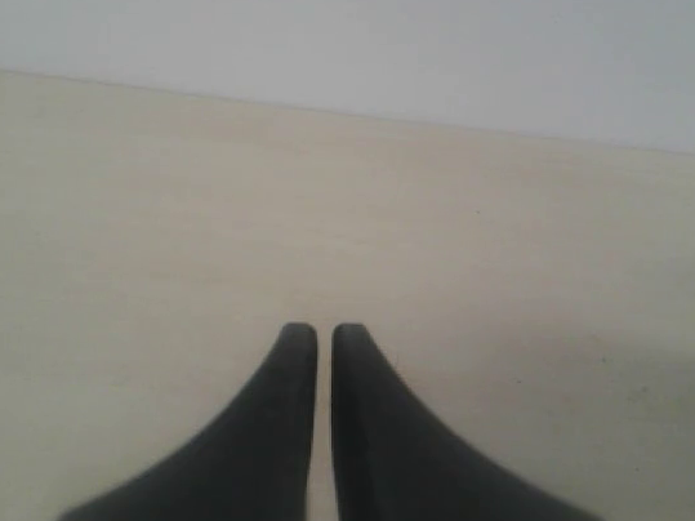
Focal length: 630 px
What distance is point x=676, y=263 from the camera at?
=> 52.0 centimetres or so.
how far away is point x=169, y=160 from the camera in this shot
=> Around 56.7 centimetres.
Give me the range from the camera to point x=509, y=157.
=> The camera is 64.9 centimetres from point x=509, y=157.
